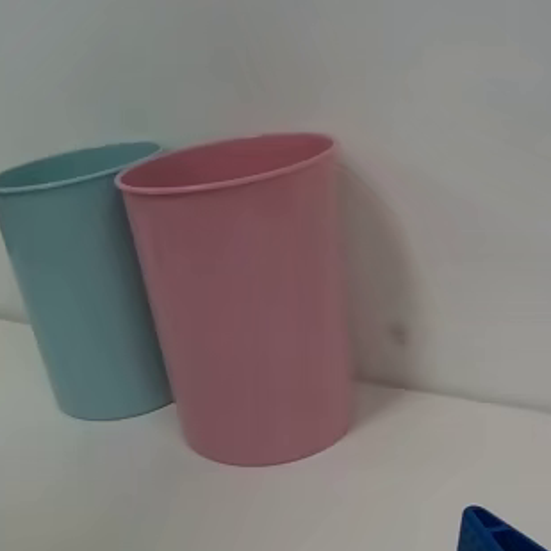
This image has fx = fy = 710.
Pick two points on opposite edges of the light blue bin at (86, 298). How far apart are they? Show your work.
Physical size: about 26.7 cm
Opposite edges: (69, 151), (116, 420)
Size in the image = sqrt((116 - 69)^2 + (420 - 151)^2) = 273 px
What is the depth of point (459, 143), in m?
0.496
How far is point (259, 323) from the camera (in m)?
0.490
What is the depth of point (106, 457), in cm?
59.5
